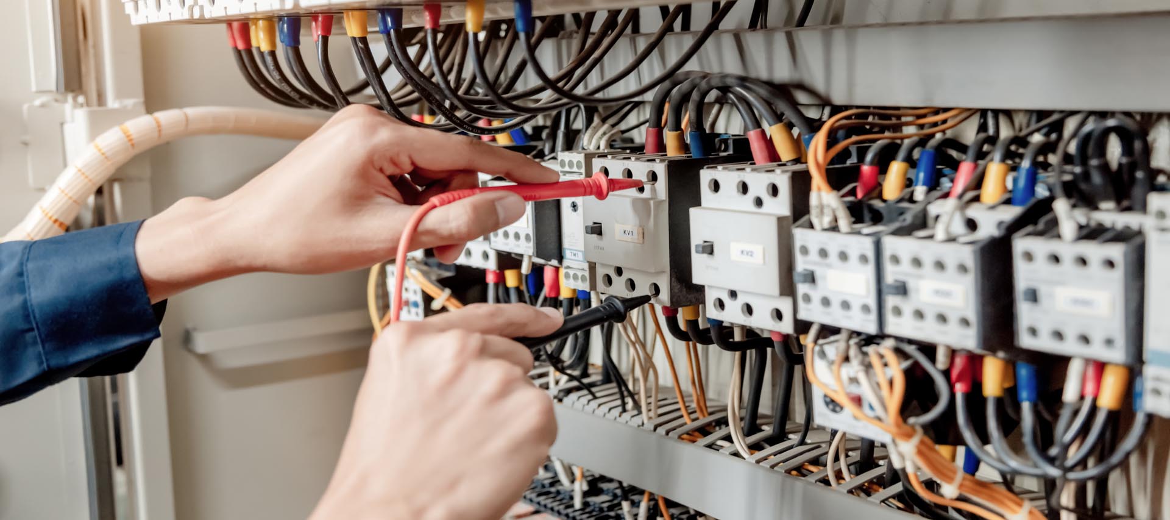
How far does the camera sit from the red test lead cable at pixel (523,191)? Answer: 644 mm
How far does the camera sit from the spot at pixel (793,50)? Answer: 704 mm
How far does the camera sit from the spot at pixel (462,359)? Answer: 535 mm
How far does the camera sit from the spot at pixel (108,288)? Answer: 686 mm
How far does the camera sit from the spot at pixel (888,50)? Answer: 666 mm
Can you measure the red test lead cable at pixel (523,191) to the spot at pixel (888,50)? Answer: 183 mm
